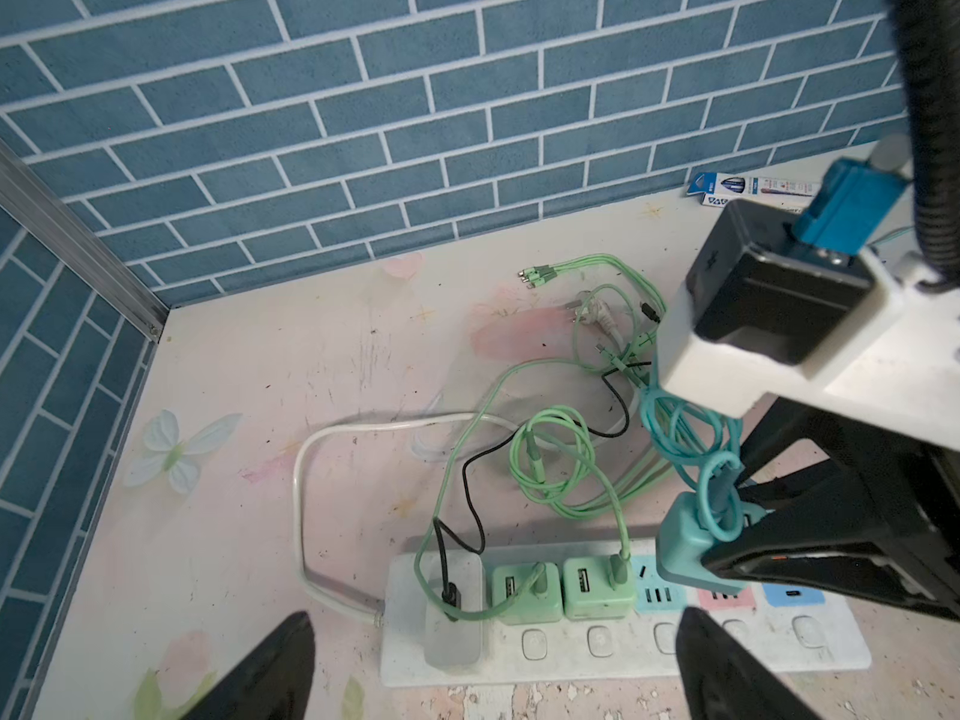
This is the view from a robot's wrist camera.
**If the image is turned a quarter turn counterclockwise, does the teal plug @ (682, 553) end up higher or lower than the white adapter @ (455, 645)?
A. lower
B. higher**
B. higher

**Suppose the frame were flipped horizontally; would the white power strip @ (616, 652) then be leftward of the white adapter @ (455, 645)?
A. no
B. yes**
B. yes

